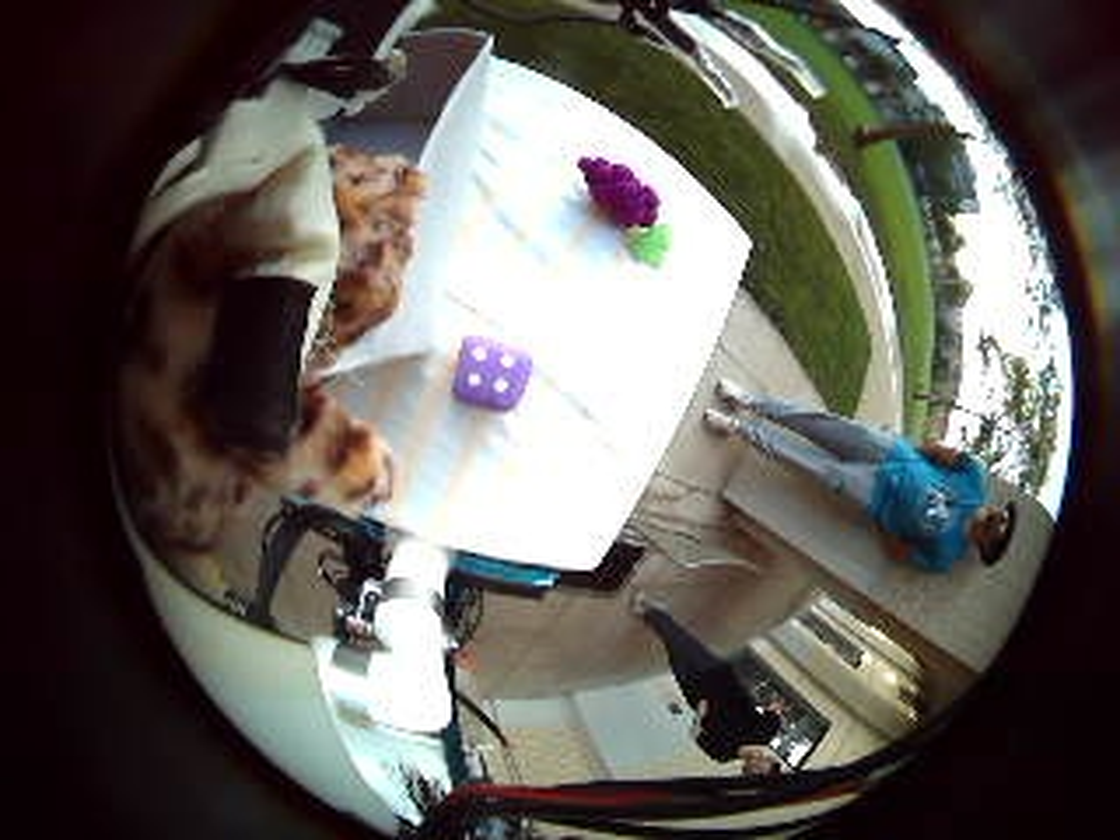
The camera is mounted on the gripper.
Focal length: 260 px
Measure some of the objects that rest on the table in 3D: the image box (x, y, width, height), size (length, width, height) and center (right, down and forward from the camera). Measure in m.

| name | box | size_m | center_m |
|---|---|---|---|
| purple grape bunch | [578, 158, 80, 70] | [0.119, 0.058, 0.059] | [0.066, -0.287, 0.259] |

